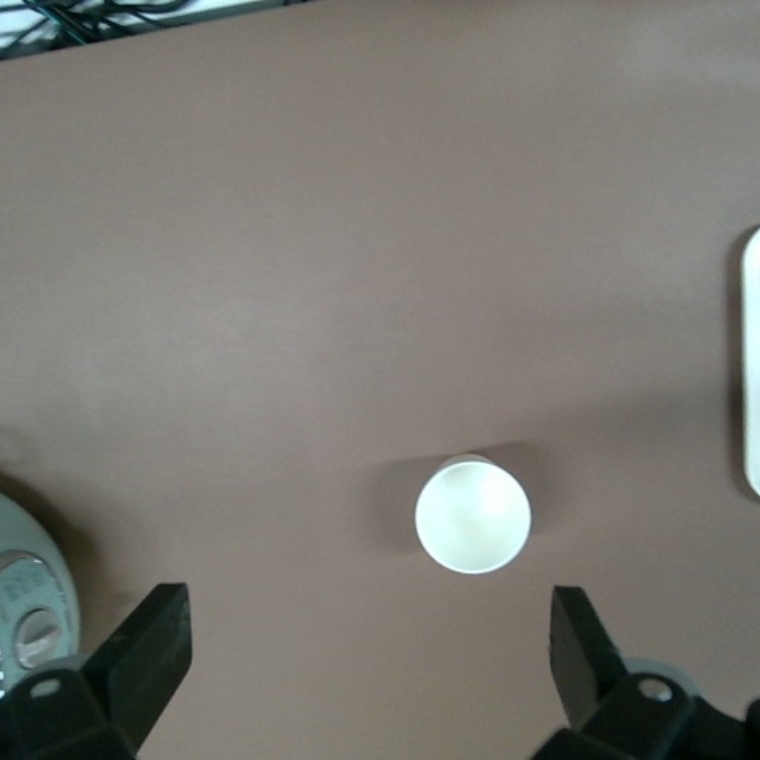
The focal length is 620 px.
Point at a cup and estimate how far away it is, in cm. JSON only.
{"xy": [490, 537], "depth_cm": 44.3}
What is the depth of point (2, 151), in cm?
49.5
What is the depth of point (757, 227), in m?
0.466
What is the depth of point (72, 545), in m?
0.522
